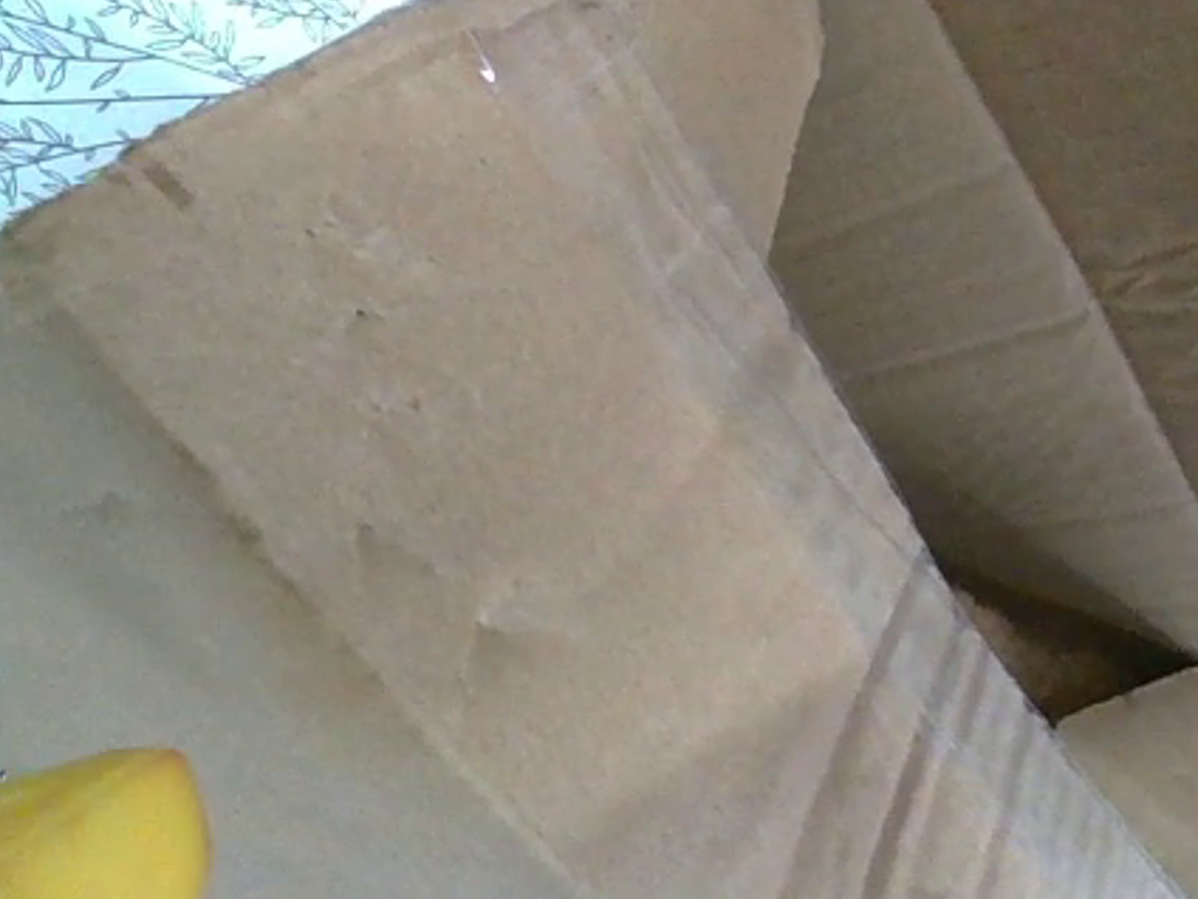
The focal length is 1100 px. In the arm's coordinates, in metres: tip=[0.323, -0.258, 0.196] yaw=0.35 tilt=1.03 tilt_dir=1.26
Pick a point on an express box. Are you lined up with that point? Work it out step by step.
Express box: at (521, 445)
Spot straight below the gripper: (628, 786)
Offset right in the picture ~ -0.014 m
Offset up in the picture ~ 0.031 m
Picture right, in the arm's axes = (cos(yaw), sin(yaw)) = (cos(0.35), sin(0.35)) = (0.939, 0.343)
Picture up, in the arm's axes = (-sin(yaw), cos(yaw)) = (-0.343, 0.939)
Move = offset right * picture right + offset up * picture up = -0.014 * (0.939, 0.343) + 0.031 * (-0.343, 0.939) = (-0.024, 0.024) m
New position = tip + move = (0.323, -0.258) + (-0.024, 0.024) = (0.299, -0.234) m
Distance to move = sqrt((-0.024)**2 + 0.024**2) = 0.034 m
Lined up (within 0.02 m)? 0.034 >= 0.02, so no
